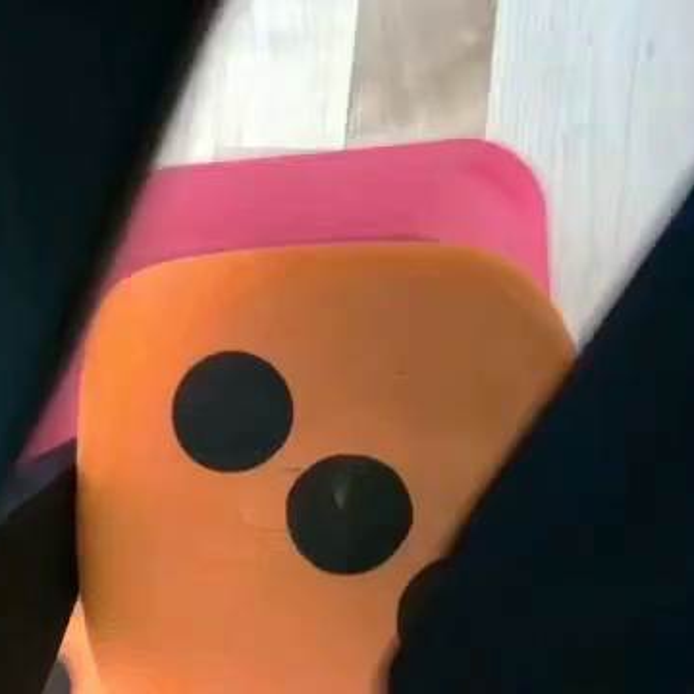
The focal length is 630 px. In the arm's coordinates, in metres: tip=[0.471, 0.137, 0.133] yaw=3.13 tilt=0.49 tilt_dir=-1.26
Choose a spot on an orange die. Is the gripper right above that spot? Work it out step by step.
Orange die: pixel (320, 378)
Going straight down, the gripper lands at: (317, 461)
Offset right in the picture ≈ 0.003 m
Offset up in the picture ≈ 0.013 m
Picture right, in the arm's axes = (cos(yaw), sin(yaw)) = (cos(3.13), sin(3.13)) = (-1.000, 0.012)
Picture up, in the arm's axes = (-sin(yaw), cos(yaw)) = (-0.012, -1.000)
Move = offset right · picture right + offset up · picture up = 0.003 · (-1.000, 0.012) + 0.013 · (-0.012, -1.000) = (-0.003, -0.013) m
New position = tip + move = (0.471, 0.137) + (-0.003, -0.013) = (0.468, 0.124) m
Length of the move = √((-0.003)² + (-0.013)²) = 0.013 m
Lined up (within 0.02 m)? 0.013 < 0.02, so yes
